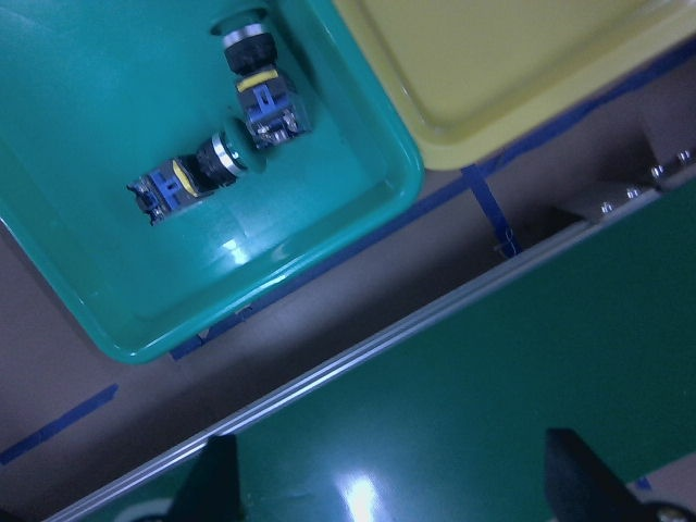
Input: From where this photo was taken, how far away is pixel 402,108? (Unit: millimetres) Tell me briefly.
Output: The estimated depth of pixel 402,108 from the camera is 302 mm.
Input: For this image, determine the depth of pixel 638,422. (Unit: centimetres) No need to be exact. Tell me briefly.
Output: From where the picture was taken, pixel 638,422 is about 29 cm away.
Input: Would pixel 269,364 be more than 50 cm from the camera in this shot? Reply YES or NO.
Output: NO.
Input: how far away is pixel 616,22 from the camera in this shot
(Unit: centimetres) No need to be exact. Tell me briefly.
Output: The estimated depth of pixel 616,22 from the camera is 30 cm.
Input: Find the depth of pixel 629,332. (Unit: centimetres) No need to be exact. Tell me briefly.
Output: Relative to the camera, pixel 629,332 sits at a depth of 27 cm.
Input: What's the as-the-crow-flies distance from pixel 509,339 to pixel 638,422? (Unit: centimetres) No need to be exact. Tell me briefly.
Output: The real-world distance between pixel 509,339 and pixel 638,422 is approximately 9 cm.
